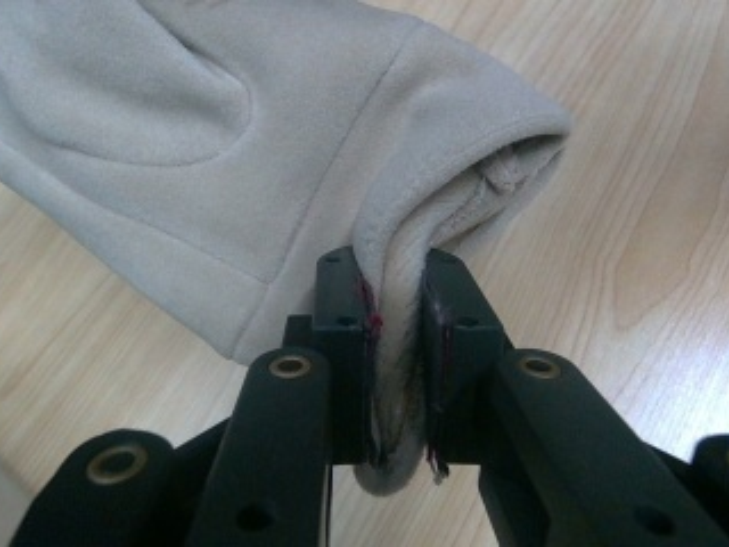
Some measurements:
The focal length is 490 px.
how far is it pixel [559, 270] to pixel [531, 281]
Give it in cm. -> 1 cm.
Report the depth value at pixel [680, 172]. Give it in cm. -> 21 cm.
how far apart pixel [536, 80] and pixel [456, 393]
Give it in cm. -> 20 cm.
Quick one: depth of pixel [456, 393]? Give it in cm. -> 8 cm.
